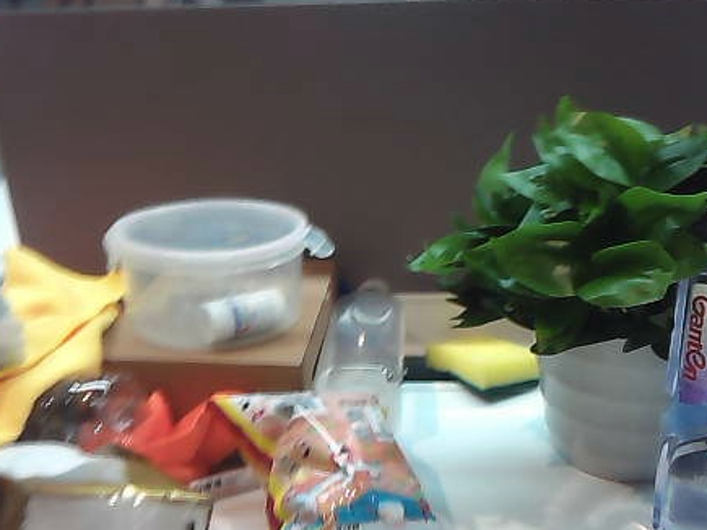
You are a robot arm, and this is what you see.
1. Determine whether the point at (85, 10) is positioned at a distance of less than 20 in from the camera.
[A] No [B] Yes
A
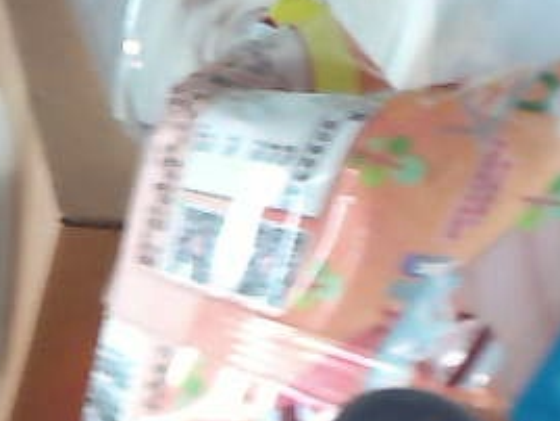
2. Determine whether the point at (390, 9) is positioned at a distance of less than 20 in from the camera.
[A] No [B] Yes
B
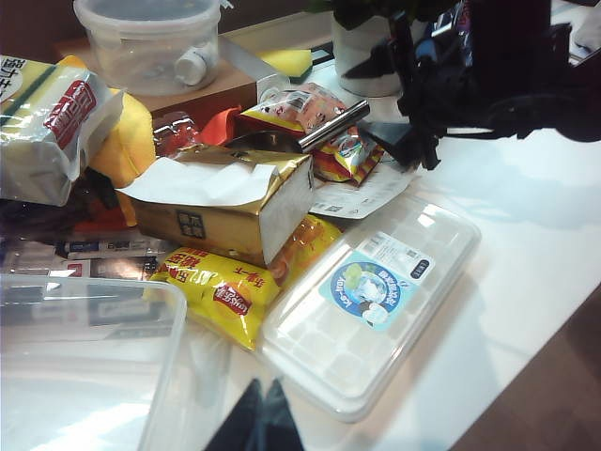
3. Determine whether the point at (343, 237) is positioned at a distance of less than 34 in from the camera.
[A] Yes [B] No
A
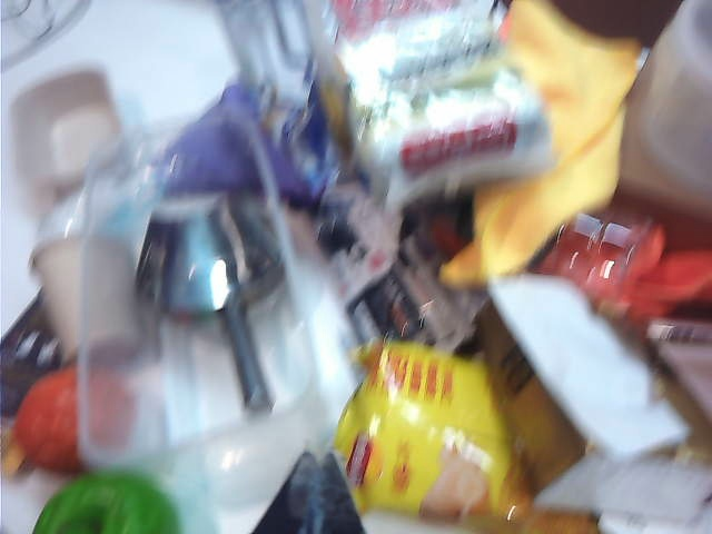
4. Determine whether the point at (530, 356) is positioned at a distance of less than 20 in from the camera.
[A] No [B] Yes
B
